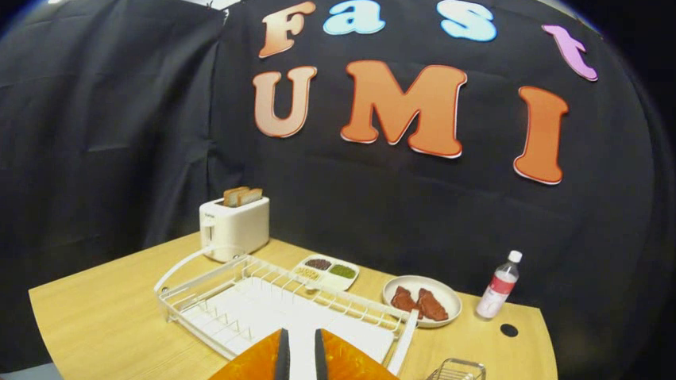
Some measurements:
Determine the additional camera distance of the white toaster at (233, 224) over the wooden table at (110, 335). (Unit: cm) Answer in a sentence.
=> In this image, the white toaster at (233, 224) is behind the wooden table at (110, 335) by roughly 34.2 centimeters.
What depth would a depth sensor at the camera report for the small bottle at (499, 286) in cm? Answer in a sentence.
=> The camera sees the small bottle at (499, 286) at a depth of 46.2 centimeters.
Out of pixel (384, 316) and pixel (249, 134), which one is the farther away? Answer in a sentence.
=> From the camera's viewpoint, the farther of pixel (384, 316) and pixel (249, 134) is pixel (249, 134).
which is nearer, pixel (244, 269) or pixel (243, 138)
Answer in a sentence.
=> Between pixel (244, 269) and pixel (243, 138), the one more in the foreground is pixel (244, 269).
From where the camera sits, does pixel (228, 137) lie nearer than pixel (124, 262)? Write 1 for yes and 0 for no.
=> 0
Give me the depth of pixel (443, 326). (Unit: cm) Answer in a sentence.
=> Pixel (443, 326) appears at a camera distance of 45.2 centimeters.
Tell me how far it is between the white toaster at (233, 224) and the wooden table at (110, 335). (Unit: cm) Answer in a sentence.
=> A straight line from the white toaster at (233, 224) to the wooden table at (110, 335) would be 40.3 centimeters long.
